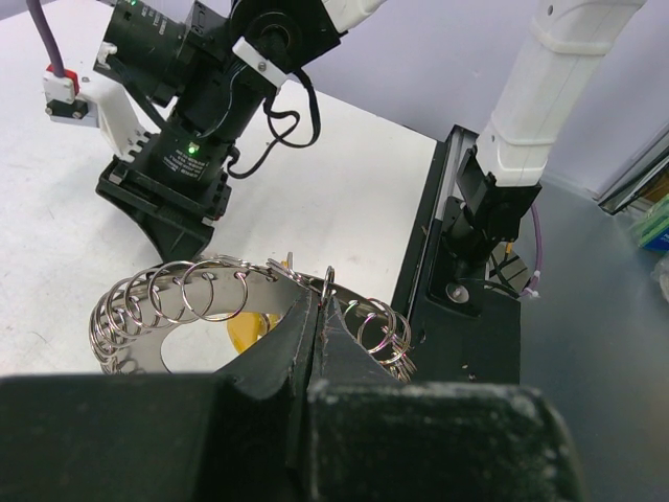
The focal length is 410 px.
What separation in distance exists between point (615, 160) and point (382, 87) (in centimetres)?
41.6

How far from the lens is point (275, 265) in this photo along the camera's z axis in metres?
0.15

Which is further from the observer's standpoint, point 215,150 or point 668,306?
point 668,306

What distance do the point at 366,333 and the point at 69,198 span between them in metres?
0.43

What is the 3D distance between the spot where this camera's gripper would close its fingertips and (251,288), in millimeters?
25

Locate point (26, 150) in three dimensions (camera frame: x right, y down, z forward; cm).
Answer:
(-36.2, -12.5, 48.1)

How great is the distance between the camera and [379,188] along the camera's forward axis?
1.971 ft

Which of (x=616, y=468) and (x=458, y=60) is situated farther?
(x=458, y=60)

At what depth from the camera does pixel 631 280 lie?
0.61 m

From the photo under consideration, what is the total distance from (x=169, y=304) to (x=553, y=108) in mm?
373

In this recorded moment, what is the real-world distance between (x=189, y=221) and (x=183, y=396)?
1.145 feet

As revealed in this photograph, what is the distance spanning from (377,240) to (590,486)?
34.3 cm

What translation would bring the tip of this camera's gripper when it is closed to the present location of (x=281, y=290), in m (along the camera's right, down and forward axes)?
(-0.014, -0.004, 0.003)

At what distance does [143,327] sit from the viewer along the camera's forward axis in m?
0.16

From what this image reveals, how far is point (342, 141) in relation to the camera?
0.65m

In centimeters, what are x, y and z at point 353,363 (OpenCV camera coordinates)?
(0.4, 2.2, 8.4)

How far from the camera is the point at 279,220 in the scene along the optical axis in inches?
20.19

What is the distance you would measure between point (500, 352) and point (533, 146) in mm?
229

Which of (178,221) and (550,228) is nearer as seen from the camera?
(178,221)

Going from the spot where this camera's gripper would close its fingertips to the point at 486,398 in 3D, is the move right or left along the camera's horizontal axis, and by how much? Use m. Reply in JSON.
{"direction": "right", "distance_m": 0.017}

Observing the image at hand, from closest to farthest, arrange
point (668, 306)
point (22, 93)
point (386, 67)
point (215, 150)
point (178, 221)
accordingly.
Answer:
point (215, 150) → point (178, 221) → point (22, 93) → point (668, 306) → point (386, 67)

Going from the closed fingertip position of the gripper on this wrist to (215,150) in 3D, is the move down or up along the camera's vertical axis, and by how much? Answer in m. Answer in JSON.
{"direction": "up", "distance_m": 0.102}

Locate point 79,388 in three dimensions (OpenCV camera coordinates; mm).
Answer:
(-21, 11, 33)

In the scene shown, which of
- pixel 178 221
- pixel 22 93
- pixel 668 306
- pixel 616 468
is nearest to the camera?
pixel 178 221

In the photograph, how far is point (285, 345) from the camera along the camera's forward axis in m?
0.09

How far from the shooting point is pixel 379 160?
25.35 inches

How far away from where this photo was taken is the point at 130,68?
28.2 centimetres
